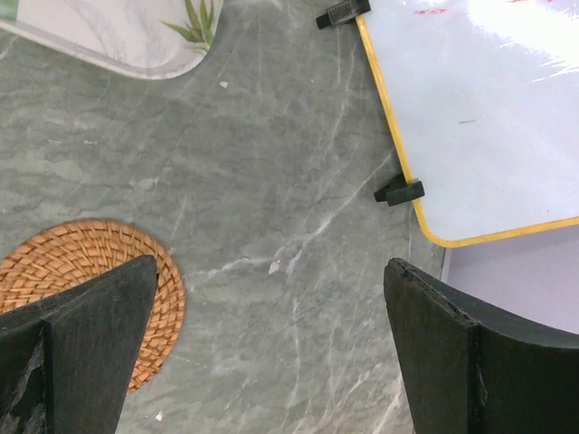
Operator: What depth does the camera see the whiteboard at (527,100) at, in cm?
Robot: 28.6
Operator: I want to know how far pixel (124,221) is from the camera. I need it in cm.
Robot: 23.3
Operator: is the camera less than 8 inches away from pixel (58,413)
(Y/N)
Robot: Y
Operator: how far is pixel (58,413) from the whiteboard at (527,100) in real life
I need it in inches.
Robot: 12.9
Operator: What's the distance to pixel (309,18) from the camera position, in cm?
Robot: 30.2
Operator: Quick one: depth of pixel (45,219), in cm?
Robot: 21.0
